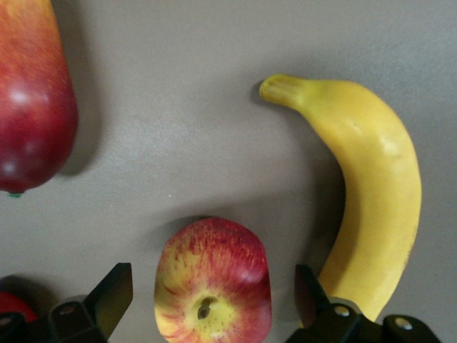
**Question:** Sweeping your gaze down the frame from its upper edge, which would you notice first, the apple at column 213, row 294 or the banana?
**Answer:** the banana

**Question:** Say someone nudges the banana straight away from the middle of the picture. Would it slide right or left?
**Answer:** right

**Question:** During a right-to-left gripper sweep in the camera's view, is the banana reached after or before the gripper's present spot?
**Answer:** before

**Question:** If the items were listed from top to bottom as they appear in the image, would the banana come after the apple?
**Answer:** no

